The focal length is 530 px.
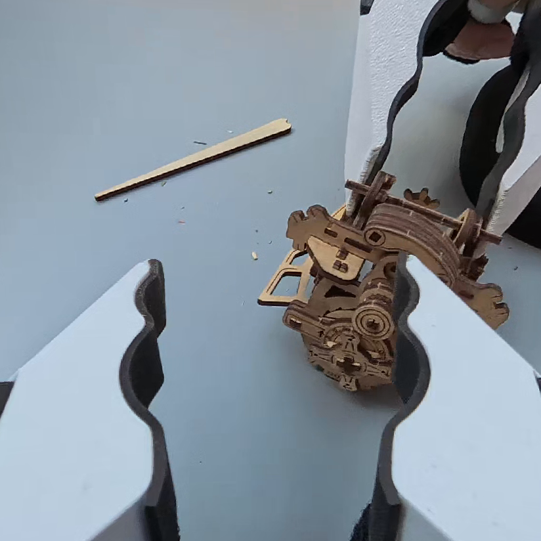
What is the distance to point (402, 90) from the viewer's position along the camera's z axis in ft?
0.572

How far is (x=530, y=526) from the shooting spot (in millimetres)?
64

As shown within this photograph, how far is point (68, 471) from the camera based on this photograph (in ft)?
0.243

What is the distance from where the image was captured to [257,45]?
32.0cm

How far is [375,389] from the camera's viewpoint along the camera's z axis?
0.662 feet

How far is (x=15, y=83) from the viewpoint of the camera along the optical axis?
0.964 feet

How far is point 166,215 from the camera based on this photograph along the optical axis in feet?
0.809
